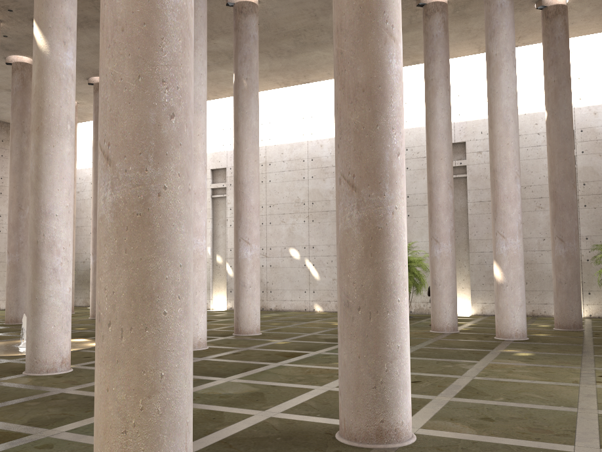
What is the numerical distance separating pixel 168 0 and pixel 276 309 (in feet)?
79.7

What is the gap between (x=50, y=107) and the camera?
11078mm

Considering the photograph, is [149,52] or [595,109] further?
[595,109]

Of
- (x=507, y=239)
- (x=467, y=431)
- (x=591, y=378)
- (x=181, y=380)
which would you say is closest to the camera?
(x=181, y=380)

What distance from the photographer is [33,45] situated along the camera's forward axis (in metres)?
11.3

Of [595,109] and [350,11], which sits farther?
[595,109]

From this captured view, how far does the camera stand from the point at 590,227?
2259 cm

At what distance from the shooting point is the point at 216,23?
2018 cm

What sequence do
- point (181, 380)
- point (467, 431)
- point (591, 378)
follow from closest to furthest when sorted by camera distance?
1. point (181, 380)
2. point (467, 431)
3. point (591, 378)

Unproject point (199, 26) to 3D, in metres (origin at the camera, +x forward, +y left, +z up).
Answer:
(14.72, 2.56, 5.04)

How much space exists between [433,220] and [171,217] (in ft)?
46.5

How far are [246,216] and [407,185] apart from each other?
10.6 meters

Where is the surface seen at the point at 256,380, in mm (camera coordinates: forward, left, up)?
(9970, 761, -2650)

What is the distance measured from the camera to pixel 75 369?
1125 centimetres

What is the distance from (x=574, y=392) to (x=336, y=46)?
6.20 m

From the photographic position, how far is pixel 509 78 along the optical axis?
1610 centimetres

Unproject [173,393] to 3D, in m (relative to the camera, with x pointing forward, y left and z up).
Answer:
(4.61, 1.02, -1.34)

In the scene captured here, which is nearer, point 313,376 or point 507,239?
point 313,376

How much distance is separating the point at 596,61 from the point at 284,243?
603 inches

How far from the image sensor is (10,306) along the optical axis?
72.6ft

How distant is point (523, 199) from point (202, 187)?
1474 cm

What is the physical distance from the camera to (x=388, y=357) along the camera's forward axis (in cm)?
616

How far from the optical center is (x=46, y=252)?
10.8 m
